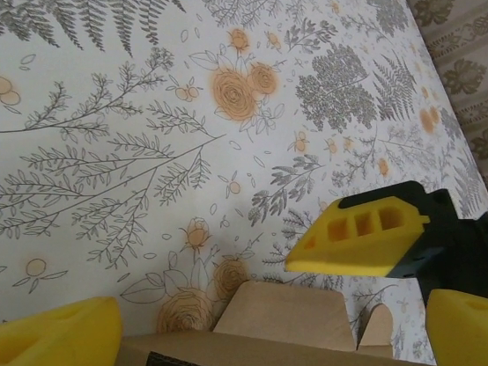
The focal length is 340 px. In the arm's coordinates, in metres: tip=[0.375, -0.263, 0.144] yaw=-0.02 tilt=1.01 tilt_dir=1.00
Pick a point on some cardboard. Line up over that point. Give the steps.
Cardboard: at (264, 311)
Spot straight below the gripper: (121, 312)
Gap right in the picture: about 0.095 m
Gap up in the picture: about 0.001 m
Picture right, in the arm's axes = (cos(yaw), sin(yaw)) = (cos(-0.02), sin(-0.02)) = (1.000, -0.020)
Picture up, in the arm's axes = (-sin(yaw), cos(yaw)) = (0.020, 1.000)
Move = gap right * picture right + gap up * picture up = 0.095 * (1.000, -0.020) + 0.001 * (0.020, 1.000) = (0.095, -0.001) m
Goal = tip + move = (0.375, -0.263) + (0.095, -0.001) = (0.470, -0.264) m
Length of the move = sqrt(0.095^2 + (-0.001)^2) = 0.095 m
Already lined up (within 0.02 m)? 0.095 >= 0.02, so no
